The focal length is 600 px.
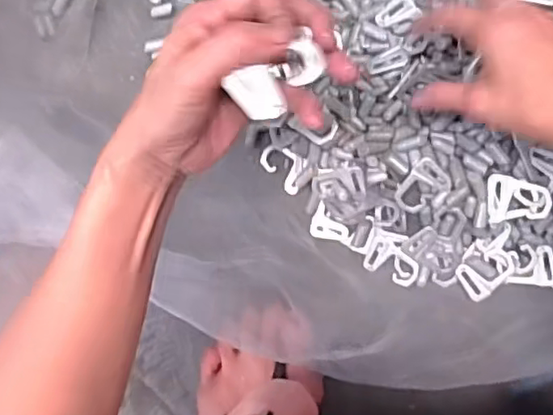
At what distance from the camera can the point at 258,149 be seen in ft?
1.565

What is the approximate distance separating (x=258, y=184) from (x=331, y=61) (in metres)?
0.194

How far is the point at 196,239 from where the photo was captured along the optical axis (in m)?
0.462

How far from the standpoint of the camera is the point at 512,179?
1.390ft

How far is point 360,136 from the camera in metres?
0.444

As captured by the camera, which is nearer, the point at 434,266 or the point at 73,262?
the point at 73,262

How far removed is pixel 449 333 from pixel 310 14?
0.900 ft

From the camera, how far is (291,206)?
48.0cm

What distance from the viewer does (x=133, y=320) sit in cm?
34.6

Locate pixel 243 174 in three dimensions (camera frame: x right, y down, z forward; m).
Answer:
(-0.026, -0.028, 0.475)

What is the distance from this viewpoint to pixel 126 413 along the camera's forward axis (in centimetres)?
53.7

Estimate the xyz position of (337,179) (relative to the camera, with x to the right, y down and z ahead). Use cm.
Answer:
(4.7, -2.3, 46.3)

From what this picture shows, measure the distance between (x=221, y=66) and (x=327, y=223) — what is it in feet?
0.752

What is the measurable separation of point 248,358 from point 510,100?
285mm

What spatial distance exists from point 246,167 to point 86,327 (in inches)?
7.80

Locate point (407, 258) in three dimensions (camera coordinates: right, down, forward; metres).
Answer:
(0.101, 0.037, 0.470)

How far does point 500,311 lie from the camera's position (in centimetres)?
46.3

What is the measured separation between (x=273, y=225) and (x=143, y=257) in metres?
0.146

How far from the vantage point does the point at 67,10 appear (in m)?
0.469

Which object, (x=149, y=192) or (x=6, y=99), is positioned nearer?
(x=149, y=192)

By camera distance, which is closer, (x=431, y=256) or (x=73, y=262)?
(x=73, y=262)
